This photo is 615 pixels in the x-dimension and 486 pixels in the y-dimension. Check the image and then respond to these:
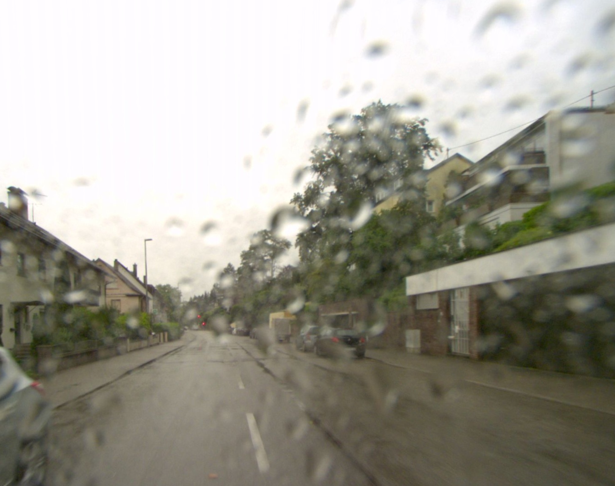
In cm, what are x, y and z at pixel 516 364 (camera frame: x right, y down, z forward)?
(632, 388, 1398)

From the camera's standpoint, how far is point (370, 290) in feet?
141

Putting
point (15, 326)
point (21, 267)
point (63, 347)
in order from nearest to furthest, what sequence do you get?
point (63, 347) < point (15, 326) < point (21, 267)

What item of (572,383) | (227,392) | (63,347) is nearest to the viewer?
(227,392)

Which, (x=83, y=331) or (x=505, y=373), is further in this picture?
(x=83, y=331)

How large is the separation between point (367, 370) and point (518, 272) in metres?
5.44

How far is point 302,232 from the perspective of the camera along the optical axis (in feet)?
204

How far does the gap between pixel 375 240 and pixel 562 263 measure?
29.2 m

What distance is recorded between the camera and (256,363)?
16778 mm

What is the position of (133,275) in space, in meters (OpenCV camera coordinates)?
(-29.78, 5.12, 67.56)

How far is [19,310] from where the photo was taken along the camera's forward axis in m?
18.9

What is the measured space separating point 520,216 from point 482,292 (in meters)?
16.4

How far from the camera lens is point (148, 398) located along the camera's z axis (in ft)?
29.1

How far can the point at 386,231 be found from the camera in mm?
42454

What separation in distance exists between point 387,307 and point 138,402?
64.4 ft

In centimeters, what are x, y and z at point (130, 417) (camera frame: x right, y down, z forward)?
(-322, 314, 676)

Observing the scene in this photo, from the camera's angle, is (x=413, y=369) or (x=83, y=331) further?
(x=83, y=331)

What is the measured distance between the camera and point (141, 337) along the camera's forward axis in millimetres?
29480

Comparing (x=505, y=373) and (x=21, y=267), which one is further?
(x=21, y=267)

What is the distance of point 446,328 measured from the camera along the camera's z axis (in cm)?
1798

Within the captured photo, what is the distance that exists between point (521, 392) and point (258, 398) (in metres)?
6.30

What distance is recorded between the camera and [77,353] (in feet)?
56.3

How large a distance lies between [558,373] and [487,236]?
38.0 ft
